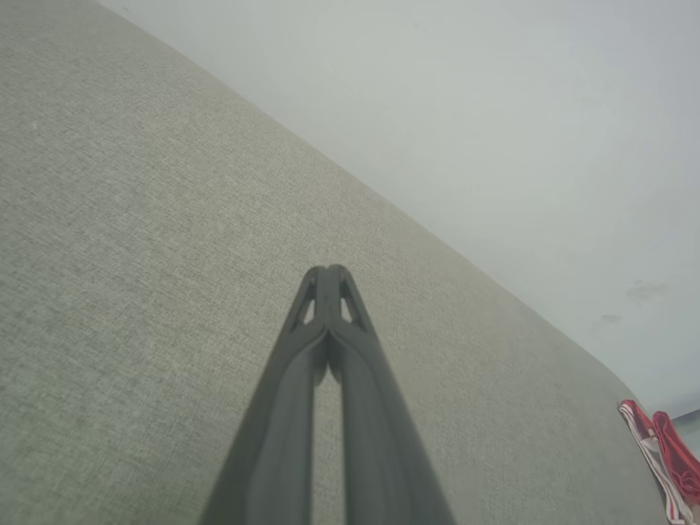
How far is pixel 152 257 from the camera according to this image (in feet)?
0.650

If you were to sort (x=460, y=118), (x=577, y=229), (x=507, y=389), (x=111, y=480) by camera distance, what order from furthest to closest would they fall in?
(x=577, y=229) → (x=460, y=118) → (x=507, y=389) → (x=111, y=480)

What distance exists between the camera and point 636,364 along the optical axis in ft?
2.936

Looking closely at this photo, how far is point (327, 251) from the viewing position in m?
0.299

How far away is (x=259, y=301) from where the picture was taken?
0.738 ft

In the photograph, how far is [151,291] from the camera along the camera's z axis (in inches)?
7.36

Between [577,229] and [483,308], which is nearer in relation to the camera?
[483,308]

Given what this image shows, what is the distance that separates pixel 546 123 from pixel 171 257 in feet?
2.010

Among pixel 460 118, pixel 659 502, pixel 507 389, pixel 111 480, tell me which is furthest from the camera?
pixel 460 118

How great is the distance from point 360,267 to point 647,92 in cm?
57.4

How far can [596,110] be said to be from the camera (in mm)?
558

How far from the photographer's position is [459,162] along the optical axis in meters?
0.632

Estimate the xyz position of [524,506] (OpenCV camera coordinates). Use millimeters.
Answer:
(128, 179, 261)

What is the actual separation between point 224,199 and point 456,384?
9.27 inches

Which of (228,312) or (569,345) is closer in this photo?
(228,312)

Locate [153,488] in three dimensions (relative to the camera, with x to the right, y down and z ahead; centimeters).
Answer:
(-8.2, 9.4, 14.5)

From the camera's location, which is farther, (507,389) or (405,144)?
(405,144)

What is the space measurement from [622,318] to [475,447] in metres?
0.760

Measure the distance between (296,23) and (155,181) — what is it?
0.432 meters

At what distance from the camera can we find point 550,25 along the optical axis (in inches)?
19.52

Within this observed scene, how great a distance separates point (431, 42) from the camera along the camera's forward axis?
1.721ft

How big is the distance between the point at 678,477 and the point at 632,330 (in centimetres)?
50.2

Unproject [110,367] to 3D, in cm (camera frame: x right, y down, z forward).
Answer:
(-10.8, 4.7, 15.7)
